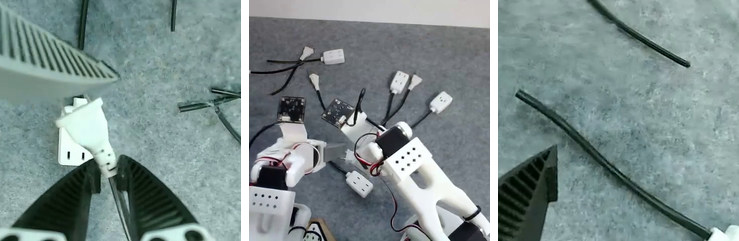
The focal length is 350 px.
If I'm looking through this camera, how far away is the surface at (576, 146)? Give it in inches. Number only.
7.7
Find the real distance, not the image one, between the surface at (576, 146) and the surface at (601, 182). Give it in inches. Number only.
1.0
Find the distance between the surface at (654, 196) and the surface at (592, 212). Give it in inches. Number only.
1.4
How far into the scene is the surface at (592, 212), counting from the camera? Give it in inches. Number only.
7.6
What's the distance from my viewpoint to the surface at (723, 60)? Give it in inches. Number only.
8.4
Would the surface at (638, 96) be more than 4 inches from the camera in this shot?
Yes.
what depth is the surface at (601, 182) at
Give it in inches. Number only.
7.7
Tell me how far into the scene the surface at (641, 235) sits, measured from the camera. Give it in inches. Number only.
7.6
